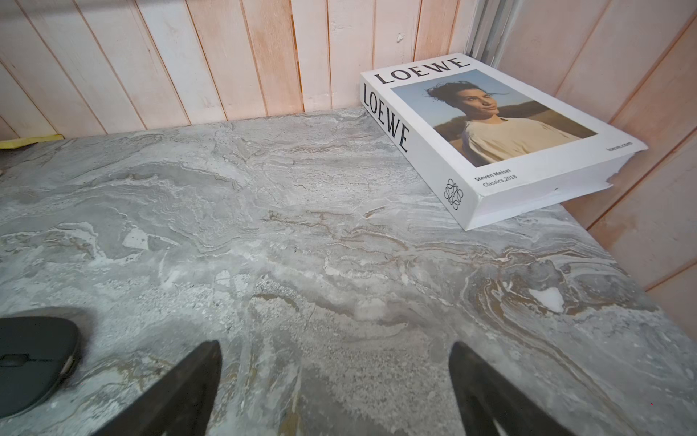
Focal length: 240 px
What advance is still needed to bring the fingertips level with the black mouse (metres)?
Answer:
Approximately 0.044 m.
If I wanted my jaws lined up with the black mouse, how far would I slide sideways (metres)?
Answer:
Left by 0.195 m.
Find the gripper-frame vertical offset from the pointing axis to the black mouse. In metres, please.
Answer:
Down by 0.065 m.
